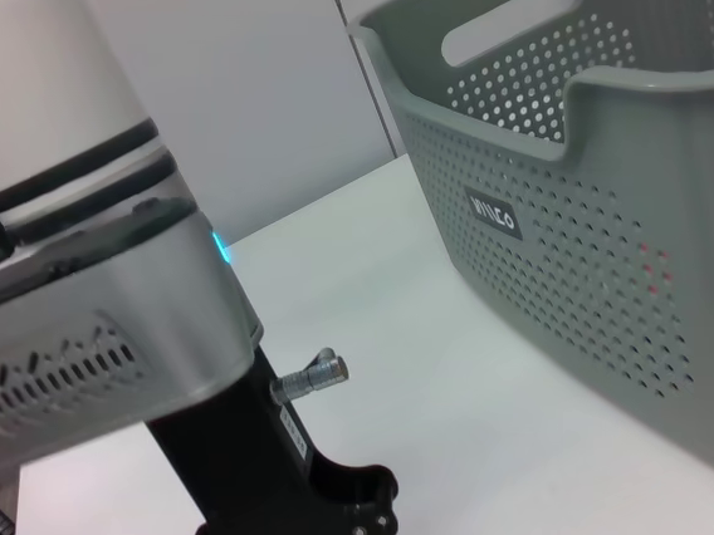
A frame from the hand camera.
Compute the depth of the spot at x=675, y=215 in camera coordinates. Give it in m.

approximately 0.259 m

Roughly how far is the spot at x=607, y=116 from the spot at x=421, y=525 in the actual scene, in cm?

approximately 21.7 cm

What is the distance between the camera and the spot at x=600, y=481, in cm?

approximately 35.4 cm

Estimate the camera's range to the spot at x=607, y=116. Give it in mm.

approximately 258 mm

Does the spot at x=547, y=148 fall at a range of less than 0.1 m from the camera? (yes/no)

no

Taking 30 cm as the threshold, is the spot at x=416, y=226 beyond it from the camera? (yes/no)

yes

